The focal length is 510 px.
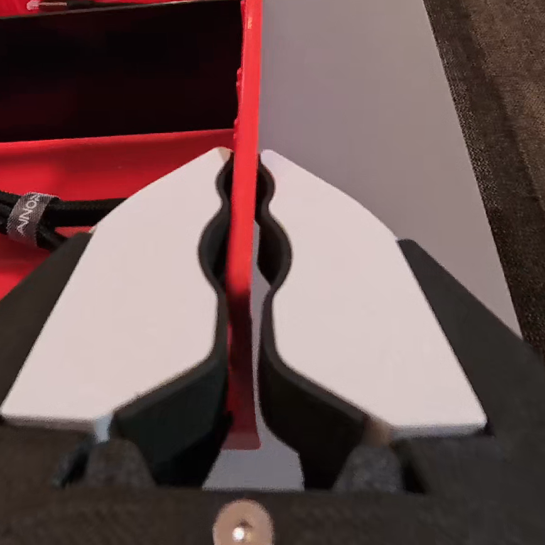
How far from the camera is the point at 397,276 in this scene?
91mm

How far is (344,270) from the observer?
0.091 m

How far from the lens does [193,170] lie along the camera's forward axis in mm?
112

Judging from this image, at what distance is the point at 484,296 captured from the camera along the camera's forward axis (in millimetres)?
201

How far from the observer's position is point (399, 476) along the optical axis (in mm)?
65

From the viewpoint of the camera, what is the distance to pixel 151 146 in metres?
0.245

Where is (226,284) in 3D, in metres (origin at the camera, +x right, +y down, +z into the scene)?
(-0.010, 0.001, 0.112)

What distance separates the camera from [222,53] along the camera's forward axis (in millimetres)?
202

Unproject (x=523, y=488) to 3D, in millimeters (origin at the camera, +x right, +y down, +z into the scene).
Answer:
(29, 23, 66)

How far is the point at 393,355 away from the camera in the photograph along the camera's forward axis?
0.078 meters

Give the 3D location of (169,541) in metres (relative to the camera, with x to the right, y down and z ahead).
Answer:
(-0.010, 0.025, 0.055)

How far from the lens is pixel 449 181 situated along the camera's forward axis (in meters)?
0.226
